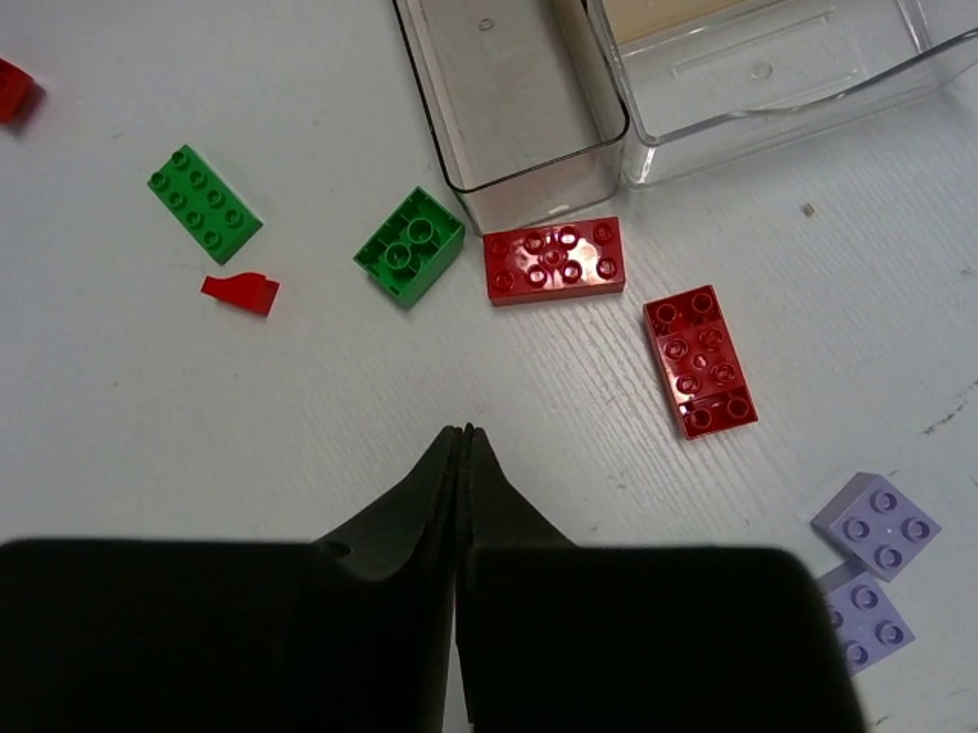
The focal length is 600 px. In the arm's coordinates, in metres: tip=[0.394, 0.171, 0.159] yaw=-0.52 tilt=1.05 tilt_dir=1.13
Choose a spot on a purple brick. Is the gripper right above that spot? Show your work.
Purple brick: at (877, 527)
Going straight down, the gripper lands at: (515, 455)
Gap right in the picture ≈ 0.152 m
Gap up in the picture ≈ -0.030 m
Picture right, in the arm's axes = (cos(yaw), sin(yaw)) = (cos(-0.52), sin(-0.52)) = (0.868, -0.497)
Picture up, in the arm's axes = (-sin(yaw), cos(yaw)) = (0.497, 0.868)
Move = gap right · picture right + gap up · picture up = 0.152 · (0.868, -0.497) + (-0.030) · (0.497, 0.868) = (0.117, -0.102) m
Goal = tip + move = (0.394, 0.171) + (0.117, -0.102) = (0.511, 0.069) m
Length of the move = √(0.117² + (-0.102)²) = 0.155 m
Lined up (within 0.02 m)? 0.155 ≥ 0.02, so no
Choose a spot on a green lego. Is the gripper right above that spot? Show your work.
Green lego: at (208, 209)
Going straight down, the gripper lands at: (515, 455)
Gap right in the picture ≈ -0.165 m
Gap up in the picture ≈ 0.130 m
Picture right, in the arm's axes = (cos(yaw), sin(yaw)) = (cos(-0.52), sin(-0.52)) = (0.868, -0.497)
Picture up, in the arm's axes = (-sin(yaw), cos(yaw)) = (0.497, 0.868)
Move = gap right · picture right + gap up · picture up = -0.165 · (0.868, -0.497) + 0.130 · (0.497, 0.868) = (-0.079, 0.195) m
Goal = tip + move = (0.394, 0.171) + (-0.079, 0.195) = (0.315, 0.366) m
Length of the move = √((-0.079)² + 0.195²) = 0.210 m
Lined up (within 0.02 m)? 0.210 ≥ 0.02, so no
